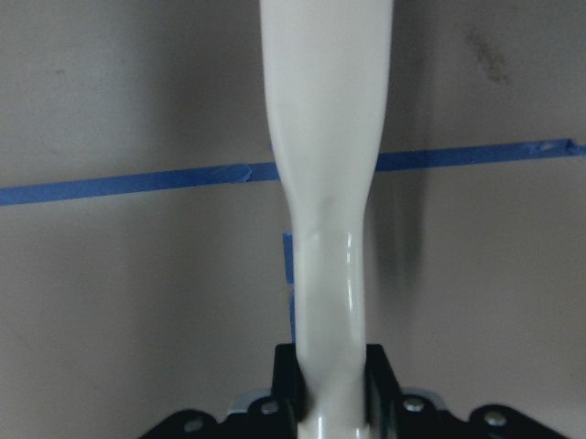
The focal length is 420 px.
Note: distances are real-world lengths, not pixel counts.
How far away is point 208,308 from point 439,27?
198 millimetres

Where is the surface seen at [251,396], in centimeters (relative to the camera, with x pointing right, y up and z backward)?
(-2.9, -11.7, -28.2)

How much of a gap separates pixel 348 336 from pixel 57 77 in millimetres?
184

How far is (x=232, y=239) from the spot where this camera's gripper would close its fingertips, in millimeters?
106

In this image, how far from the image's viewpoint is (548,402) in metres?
0.30

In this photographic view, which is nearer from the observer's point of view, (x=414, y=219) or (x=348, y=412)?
(x=348, y=412)

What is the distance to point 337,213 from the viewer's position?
142mm

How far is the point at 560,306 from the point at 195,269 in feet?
0.75

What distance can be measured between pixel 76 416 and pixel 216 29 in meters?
0.26

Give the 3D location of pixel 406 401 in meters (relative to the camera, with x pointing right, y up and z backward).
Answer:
(0.030, -0.049, -0.115)

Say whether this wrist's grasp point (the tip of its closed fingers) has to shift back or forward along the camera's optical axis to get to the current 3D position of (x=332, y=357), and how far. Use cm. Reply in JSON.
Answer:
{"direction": "back", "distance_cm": 2.0}

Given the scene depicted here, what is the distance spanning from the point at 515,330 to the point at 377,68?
0.21 m

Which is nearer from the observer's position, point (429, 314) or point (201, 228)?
point (201, 228)

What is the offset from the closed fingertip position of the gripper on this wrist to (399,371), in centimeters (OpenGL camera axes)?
(5.6, -4.2, -12.0)

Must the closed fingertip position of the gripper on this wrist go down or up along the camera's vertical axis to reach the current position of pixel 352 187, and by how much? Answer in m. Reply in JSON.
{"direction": "up", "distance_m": 0.069}

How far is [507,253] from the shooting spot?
25.1 cm

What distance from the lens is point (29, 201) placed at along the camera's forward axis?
0.753ft

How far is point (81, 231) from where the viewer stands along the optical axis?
23.7 centimetres

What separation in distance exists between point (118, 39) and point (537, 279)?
267 mm

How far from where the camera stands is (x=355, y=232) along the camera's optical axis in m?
0.14

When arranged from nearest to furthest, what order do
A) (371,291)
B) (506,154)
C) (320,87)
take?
(320,87) < (506,154) < (371,291)

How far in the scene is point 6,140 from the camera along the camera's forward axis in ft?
0.71

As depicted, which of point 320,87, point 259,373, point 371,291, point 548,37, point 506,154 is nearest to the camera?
point 320,87

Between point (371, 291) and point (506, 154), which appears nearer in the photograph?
point (506, 154)

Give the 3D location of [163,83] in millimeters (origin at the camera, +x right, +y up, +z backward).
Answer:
(-65, 68, -209)

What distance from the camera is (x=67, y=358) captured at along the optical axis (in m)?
0.27

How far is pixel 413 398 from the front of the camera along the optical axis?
0.379 ft
